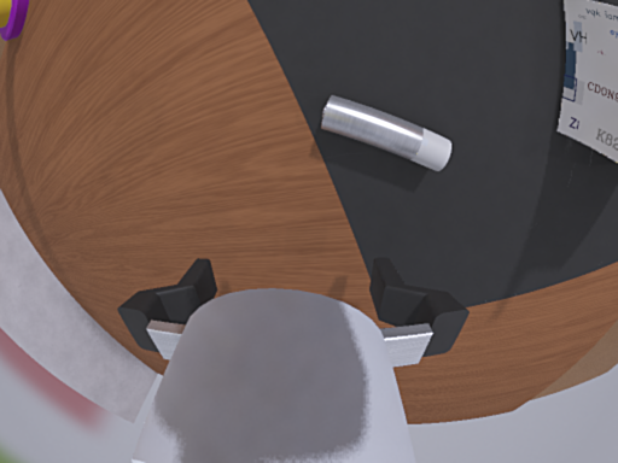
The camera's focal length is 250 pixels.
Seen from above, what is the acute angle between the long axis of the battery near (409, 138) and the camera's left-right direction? around 14°
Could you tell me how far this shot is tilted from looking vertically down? around 40°
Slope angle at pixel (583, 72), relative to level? around 57°
